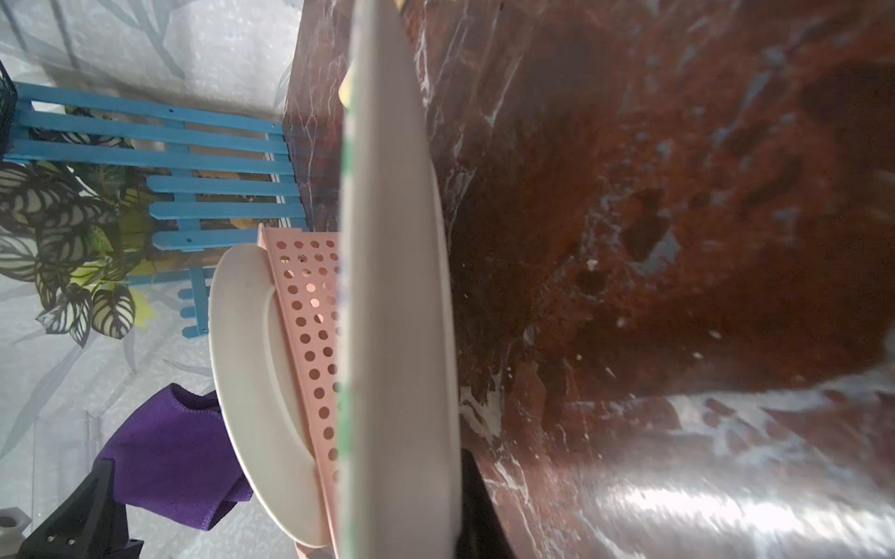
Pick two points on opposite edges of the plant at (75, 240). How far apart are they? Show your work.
Real span ≈ 18.9 cm
Edges: (75, 163), (75, 340)
Apparent span = 340 - 163 = 177 px
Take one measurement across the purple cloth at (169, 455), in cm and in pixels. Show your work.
Real span ≈ 15.2 cm
Edges: (145, 402), (202, 529)
Apparent span = √((202 - 145)² + (529 - 402)²) = 139 px
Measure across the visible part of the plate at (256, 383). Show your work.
Real span ≈ 5.2 cm
Edges: (221, 409), (298, 391)
Apparent span = √((298 - 221)² + (409 - 391)²) = 79 px
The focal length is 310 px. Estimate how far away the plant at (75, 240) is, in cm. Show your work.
Distance from the camera = focal length × real span / apparent span = 310 × 18.9 / 177 = 33.1 cm
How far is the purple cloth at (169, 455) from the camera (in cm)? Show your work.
Distance from the camera = focal length × real span / apparent span = 310 × 15.2 / 139 = 33.9 cm
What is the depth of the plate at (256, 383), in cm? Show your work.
Distance from the camera = focal length × real span / apparent span = 310 × 5.2 / 79 = 20.4 cm
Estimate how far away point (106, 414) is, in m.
0.608
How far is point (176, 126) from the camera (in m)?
0.420
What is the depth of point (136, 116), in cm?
40.3
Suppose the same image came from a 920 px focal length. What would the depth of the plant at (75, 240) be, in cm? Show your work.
Distance from the camera = focal length × real span / apparent span = 920 × 18.9 / 177 = 98.2 cm
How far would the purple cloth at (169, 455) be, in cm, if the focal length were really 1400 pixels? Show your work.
Distance from the camera = focal length × real span / apparent span = 1400 × 15.2 / 139 = 153.1 cm
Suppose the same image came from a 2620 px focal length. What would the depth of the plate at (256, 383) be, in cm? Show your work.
Distance from the camera = focal length × real span / apparent span = 2620 × 5.2 / 79 = 172.5 cm
